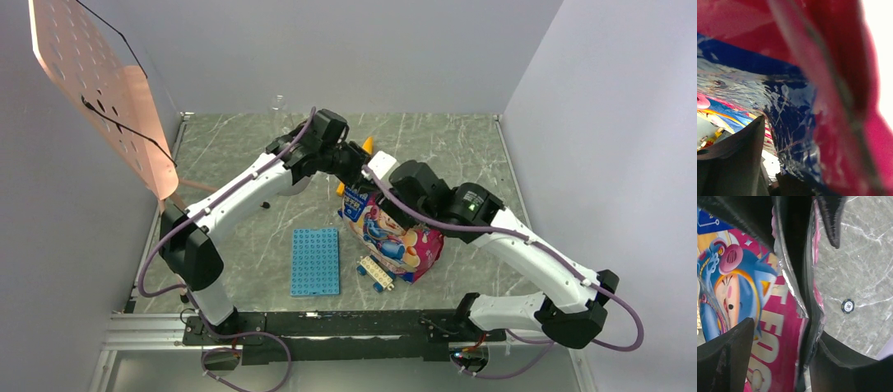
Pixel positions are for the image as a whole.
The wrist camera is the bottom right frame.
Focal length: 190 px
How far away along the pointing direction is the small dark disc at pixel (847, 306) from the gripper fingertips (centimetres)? 21.5cm.
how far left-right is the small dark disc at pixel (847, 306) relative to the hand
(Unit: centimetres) Right 16.5cm.
